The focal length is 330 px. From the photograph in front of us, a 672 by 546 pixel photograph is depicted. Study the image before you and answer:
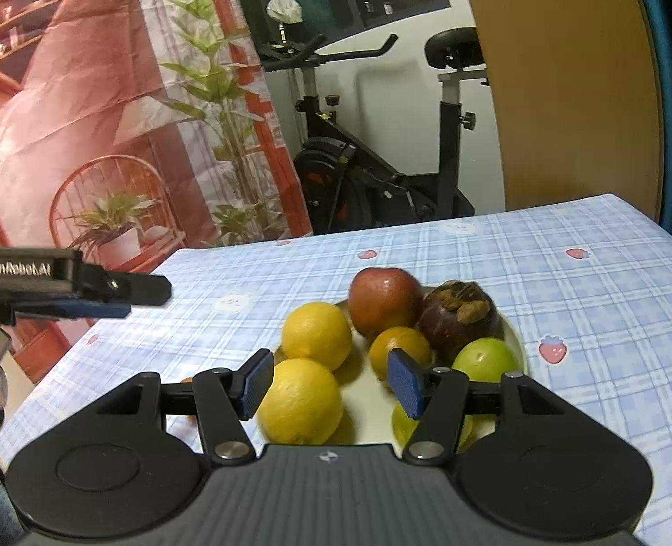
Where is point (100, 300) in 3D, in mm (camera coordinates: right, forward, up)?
(-116, 132, -14)

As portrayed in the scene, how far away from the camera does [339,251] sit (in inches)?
18.32

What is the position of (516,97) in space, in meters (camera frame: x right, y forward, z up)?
(0.303, 0.434, 0.291)

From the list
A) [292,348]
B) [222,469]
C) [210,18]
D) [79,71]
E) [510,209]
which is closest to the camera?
[222,469]

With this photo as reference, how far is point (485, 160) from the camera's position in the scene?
3.643 ft

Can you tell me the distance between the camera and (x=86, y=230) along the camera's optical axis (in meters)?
0.76

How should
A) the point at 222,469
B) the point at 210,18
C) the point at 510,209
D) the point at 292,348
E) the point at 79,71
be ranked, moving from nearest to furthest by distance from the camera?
the point at 222,469 → the point at 292,348 → the point at 510,209 → the point at 79,71 → the point at 210,18

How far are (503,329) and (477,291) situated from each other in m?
0.04

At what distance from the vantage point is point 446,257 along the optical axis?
1.227 feet

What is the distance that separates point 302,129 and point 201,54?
0.71 m

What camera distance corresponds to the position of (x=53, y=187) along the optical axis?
65.7 cm

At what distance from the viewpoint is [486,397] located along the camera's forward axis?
0.08 meters

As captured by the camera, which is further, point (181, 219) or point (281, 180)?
point (281, 180)

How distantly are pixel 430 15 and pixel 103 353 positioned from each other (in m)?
1.36

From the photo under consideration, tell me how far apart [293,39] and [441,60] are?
1137 mm

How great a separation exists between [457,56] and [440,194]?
45.2 centimetres

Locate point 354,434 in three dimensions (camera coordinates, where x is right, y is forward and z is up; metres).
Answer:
(0.013, 0.203, -0.109)

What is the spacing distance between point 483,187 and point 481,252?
3.132ft

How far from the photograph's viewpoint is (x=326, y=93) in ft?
4.61

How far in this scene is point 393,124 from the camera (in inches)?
50.57

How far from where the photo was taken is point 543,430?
0.179 ft

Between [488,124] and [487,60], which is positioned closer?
[487,60]

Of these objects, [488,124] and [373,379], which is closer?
[373,379]
